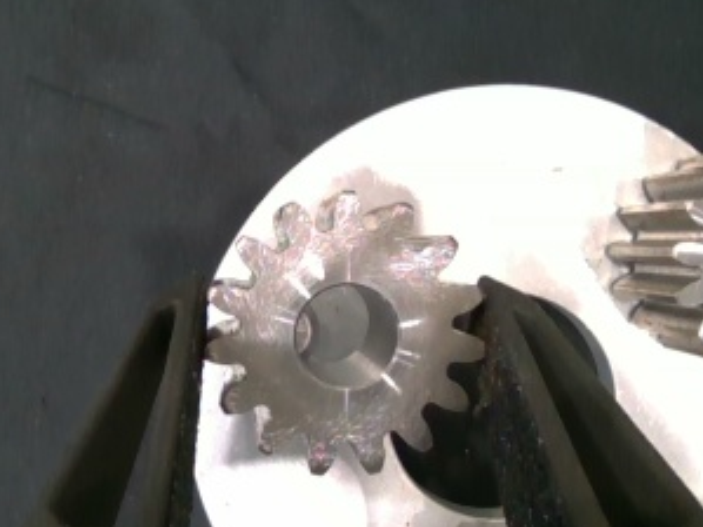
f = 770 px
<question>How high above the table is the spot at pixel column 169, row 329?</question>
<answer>It's 6.4 centimeters up.</answer>
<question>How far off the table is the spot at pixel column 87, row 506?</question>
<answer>Its height is 9.0 centimeters.</answer>
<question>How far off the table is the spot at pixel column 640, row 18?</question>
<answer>It's 0.0 centimeters up.</answer>
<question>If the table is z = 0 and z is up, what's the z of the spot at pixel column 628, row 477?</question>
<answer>It's 8.7 centimeters up.</answer>
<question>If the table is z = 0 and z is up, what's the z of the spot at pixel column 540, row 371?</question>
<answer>It's 7.0 centimeters up.</answer>
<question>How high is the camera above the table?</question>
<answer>It's 17.0 centimeters up.</answer>
